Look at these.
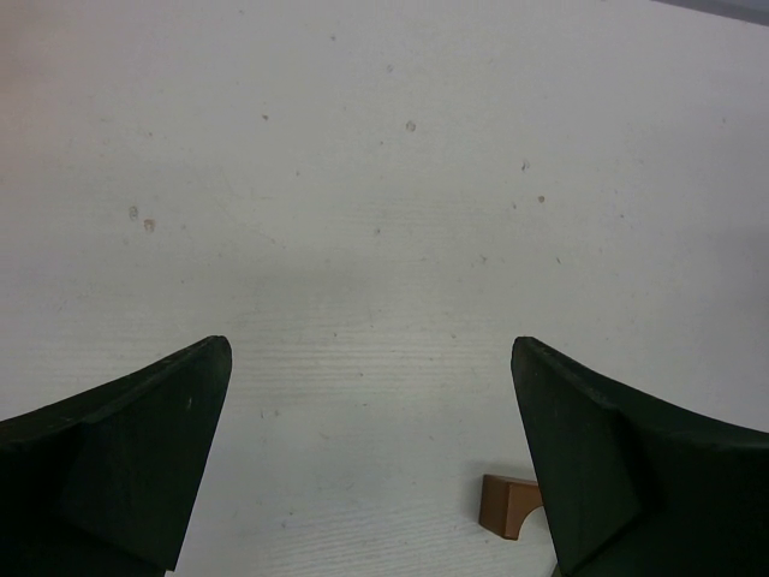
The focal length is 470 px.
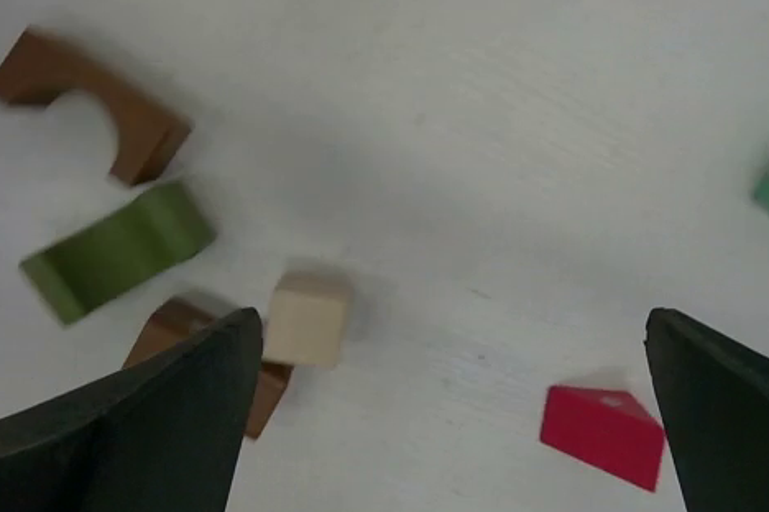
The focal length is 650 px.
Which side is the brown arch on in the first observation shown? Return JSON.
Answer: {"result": "right"}
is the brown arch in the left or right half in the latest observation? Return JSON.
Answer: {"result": "left"}
